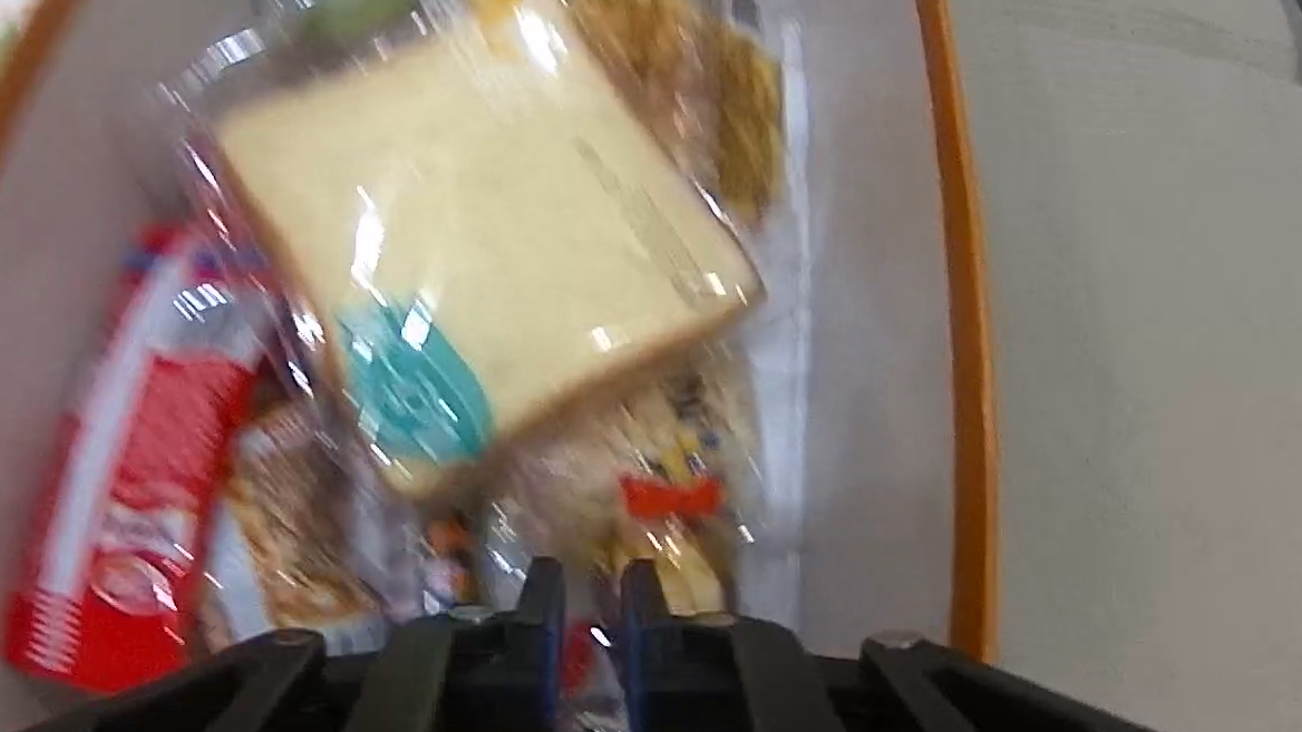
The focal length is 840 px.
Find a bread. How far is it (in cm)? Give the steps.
Position in the image: (494, 244)
Edges: (315, 314), (650, 138)
Size in pixels = sqrt((650 - 315)^2 + (314 - 138)^2) = 378 px
Real size: about 9.5 cm
Depth = focal length * real size / size in pixels = 840 * 9.5 / 378 = 21.1 cm
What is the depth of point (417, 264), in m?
0.192
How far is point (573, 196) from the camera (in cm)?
20.2
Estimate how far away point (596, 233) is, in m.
0.201
